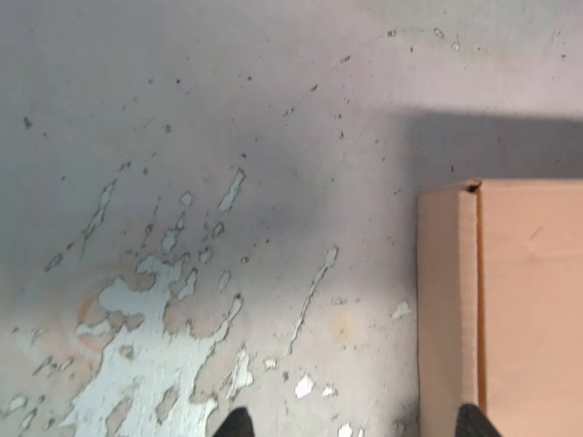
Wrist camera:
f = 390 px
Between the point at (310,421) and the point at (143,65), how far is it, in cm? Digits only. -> 14.3
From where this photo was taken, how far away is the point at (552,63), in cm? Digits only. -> 16.1
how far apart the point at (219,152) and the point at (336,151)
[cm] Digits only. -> 4.6
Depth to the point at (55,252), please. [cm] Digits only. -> 15.3
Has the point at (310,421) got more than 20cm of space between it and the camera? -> no
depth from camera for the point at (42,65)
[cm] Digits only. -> 15.0
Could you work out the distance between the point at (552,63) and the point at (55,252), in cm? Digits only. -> 21.7
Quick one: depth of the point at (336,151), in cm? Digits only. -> 15.7
